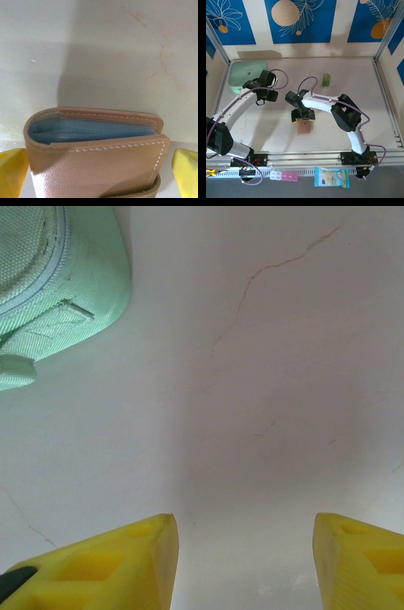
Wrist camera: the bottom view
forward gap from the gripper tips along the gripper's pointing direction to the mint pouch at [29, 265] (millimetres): 103
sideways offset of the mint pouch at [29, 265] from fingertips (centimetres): left: 10
